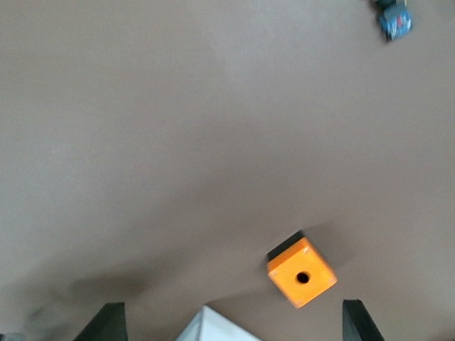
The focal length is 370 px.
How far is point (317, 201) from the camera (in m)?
0.58
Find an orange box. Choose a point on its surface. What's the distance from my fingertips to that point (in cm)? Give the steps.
Where the fingertips would meet: pixel (234, 308), depth ~ 16.4 cm
Orange box: pixel (299, 271), depth ~ 54.7 cm
Forward = object depth - fingertip depth = 54.7 - 16.4 = 38.3 cm
Right of the fingertips ~ 7.2 cm
Down from the fingertips ~ 8.6 cm
Straight-line distance = sqrt(forward**2 + right**2 + down**2) = sqrt(38.3**2 + 7.2**2 + 8.6**2) = 39.9 cm
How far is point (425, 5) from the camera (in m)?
0.51
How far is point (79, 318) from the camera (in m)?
0.63
